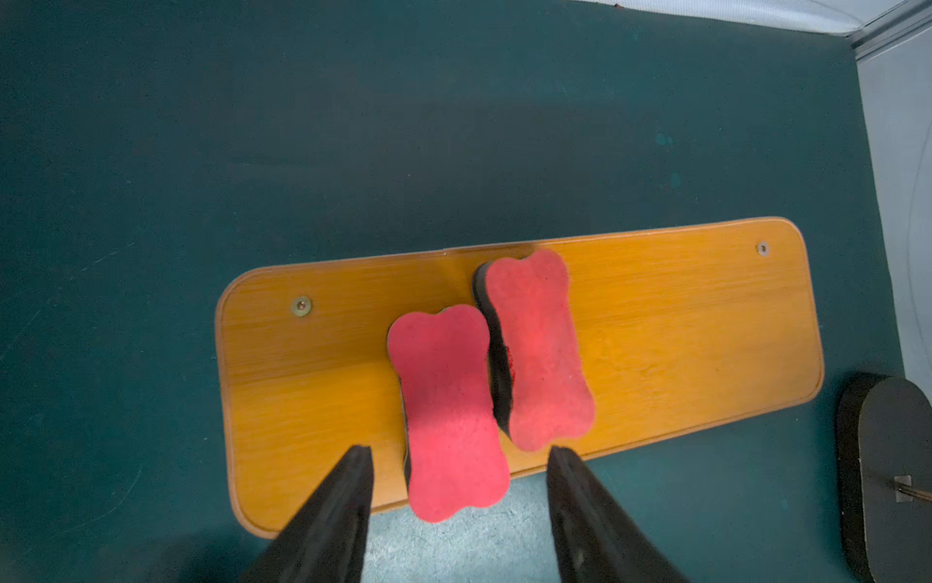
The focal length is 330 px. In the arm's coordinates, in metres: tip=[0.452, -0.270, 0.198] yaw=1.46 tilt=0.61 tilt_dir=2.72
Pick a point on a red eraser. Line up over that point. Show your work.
Red eraser: pixel (457, 474)
Where the gripper would land: (448, 439)
Offset right in the picture ~ 0.003 m
Offset up in the picture ~ -0.012 m
Picture right, in the arm's axes = (cos(yaw), sin(yaw)) = (cos(1.46), sin(1.46)) = (0.111, 0.994)
Picture up, in the arm's axes = (-sin(yaw), cos(yaw)) = (-0.994, 0.111)
Move = offset right * picture right + offset up * picture up = 0.003 * (0.111, 0.994) + (-0.012) * (-0.994, 0.111) = (0.012, 0.002) m
Target = tip + move = (0.452, -0.270) + (0.012, 0.002) = (0.464, -0.268) m
Length of the move = sqrt(0.012**2 + 0.002**2) = 0.012 m
Already lined up (within 0.02 m)? 0.012 < 0.02, so yes
